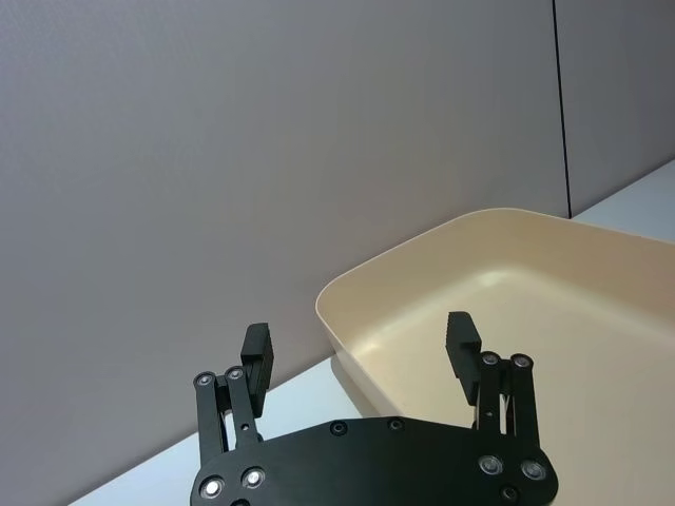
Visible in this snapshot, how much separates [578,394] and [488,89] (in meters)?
0.319

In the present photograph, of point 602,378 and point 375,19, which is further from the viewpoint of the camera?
point 375,19

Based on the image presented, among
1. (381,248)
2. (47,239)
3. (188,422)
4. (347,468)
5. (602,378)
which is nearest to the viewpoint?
(347,468)

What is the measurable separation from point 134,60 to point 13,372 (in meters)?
0.243

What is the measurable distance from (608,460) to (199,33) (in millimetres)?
408

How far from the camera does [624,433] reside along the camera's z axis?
27.8 centimetres

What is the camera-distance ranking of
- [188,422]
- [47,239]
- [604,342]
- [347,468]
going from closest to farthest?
[347,468], [47,239], [604,342], [188,422]

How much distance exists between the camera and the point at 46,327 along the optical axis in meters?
0.305

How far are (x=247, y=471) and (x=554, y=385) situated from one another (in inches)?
11.43

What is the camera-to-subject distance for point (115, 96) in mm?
291

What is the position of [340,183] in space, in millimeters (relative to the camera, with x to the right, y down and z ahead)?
(1, -60, 395)

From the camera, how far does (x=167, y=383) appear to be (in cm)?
36.1

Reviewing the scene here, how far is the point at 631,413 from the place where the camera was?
11.37 inches

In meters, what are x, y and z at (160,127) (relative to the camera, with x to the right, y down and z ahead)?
(-0.134, -0.090, 0.310)

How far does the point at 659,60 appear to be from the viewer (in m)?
0.573

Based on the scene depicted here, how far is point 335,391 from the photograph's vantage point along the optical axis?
389 millimetres

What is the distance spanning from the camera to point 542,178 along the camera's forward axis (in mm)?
532

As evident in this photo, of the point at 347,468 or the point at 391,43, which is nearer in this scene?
the point at 347,468

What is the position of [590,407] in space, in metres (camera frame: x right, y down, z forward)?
(0.183, 0.118, 0.301)

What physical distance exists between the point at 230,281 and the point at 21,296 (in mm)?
150

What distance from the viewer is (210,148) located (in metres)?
0.331

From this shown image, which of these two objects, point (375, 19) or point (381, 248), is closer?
point (375, 19)

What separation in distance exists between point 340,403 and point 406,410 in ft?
0.216
